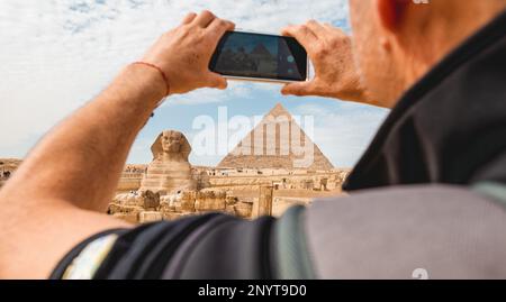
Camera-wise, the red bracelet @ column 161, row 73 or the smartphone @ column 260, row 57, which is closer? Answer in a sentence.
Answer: The red bracelet @ column 161, row 73 and the smartphone @ column 260, row 57 differ in depth, and the closer of them is the red bracelet.
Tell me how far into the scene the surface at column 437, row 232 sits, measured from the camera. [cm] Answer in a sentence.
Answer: The distance from the camera to the surface at column 437, row 232 is 64.2 centimetres.
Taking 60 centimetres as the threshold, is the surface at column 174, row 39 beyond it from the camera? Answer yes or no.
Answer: Yes.
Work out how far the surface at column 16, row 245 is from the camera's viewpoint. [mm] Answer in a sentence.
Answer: Measured from the camera, the surface at column 16, row 245 is 805 millimetres away.
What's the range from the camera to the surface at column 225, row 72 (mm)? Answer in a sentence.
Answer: The z-distance from the camera to the surface at column 225, row 72 is 1181 millimetres.
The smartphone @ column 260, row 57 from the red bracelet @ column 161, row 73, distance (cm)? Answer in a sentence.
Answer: In the real scene, the smartphone @ column 260, row 57 and the red bracelet @ column 161, row 73 are separated by 24.4 centimetres, point to point.
